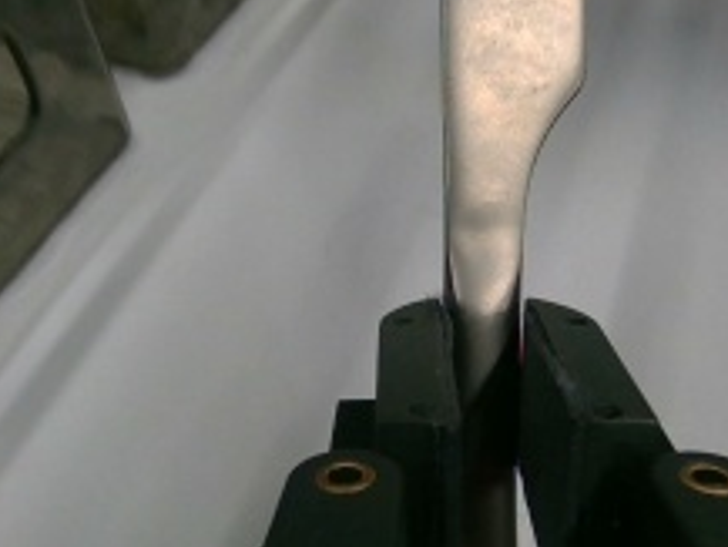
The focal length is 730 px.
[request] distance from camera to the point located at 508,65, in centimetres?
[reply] about 10.0 centimeters
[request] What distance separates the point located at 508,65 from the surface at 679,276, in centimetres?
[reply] about 12.7 centimeters
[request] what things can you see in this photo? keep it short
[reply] a flat metal object, black gripper fingers, dark flat pieces with rounded corners, a pale surface
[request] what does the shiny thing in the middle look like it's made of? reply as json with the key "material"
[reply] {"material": "metal"}
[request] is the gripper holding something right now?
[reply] yes, it has something between its fingers.
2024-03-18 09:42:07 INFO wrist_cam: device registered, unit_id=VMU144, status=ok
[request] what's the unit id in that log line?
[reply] the unit id is VMU144.
